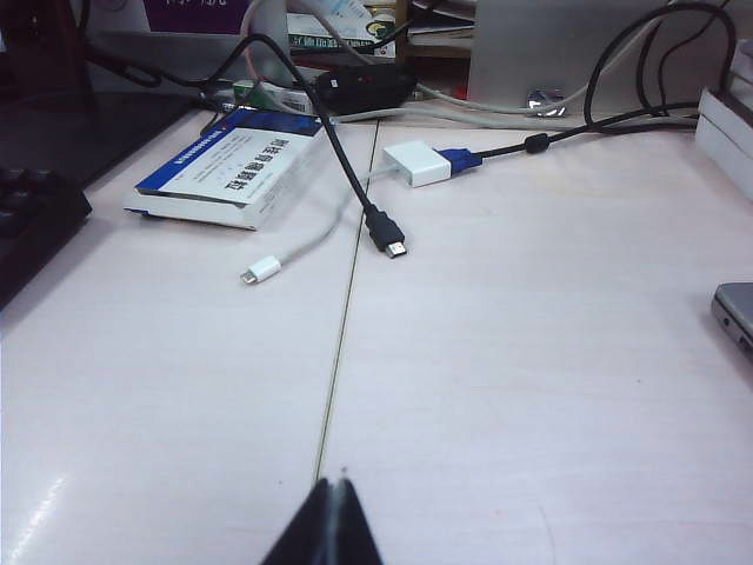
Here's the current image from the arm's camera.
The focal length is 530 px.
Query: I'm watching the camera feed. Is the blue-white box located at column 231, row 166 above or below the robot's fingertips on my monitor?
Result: above
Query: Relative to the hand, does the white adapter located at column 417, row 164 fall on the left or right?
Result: right
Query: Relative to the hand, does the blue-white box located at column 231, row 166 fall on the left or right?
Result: left
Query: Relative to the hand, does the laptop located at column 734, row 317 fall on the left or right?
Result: right
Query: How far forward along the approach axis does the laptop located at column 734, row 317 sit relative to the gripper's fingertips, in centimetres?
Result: approx. 19.4 centimetres
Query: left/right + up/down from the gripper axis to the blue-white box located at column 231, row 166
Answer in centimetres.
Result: 11.9 centimetres to the left and 4.7 centimetres down
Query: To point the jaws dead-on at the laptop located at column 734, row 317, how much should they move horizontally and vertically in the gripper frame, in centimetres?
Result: 20.4 centimetres to the right and 8.4 centimetres down
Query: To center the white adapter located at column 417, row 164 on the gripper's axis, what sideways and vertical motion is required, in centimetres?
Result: 3.2 centimetres to the right and 5.4 centimetres down
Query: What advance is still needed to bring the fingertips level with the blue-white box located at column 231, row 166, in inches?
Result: approx. 14.0 inches
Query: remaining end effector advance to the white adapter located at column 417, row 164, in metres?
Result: approx. 0.390 metres
